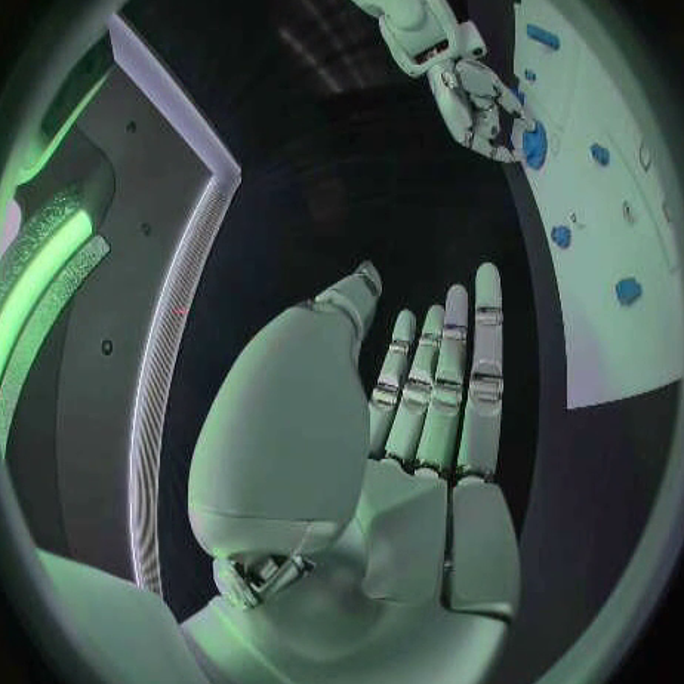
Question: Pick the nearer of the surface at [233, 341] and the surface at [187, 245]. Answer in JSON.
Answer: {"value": "surface at [233, 341]"}

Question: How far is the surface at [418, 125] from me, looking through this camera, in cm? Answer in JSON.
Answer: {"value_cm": 78.7}

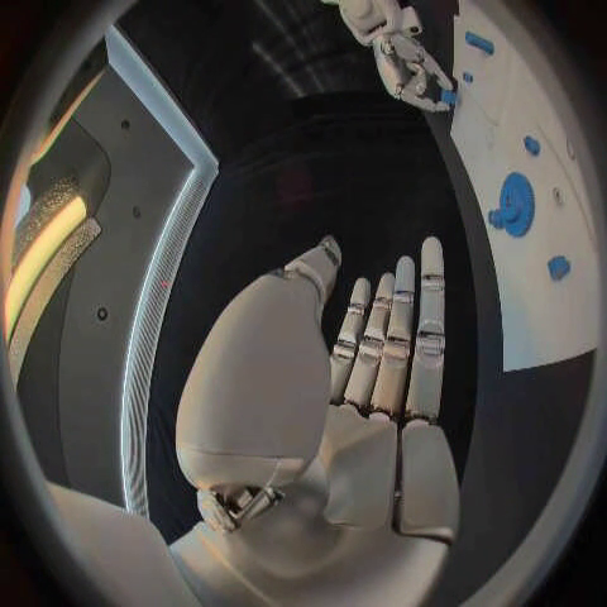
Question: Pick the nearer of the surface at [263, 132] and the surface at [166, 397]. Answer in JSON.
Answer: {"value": "surface at [166, 397]"}

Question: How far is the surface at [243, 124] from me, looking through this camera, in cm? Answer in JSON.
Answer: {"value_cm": 108.9}

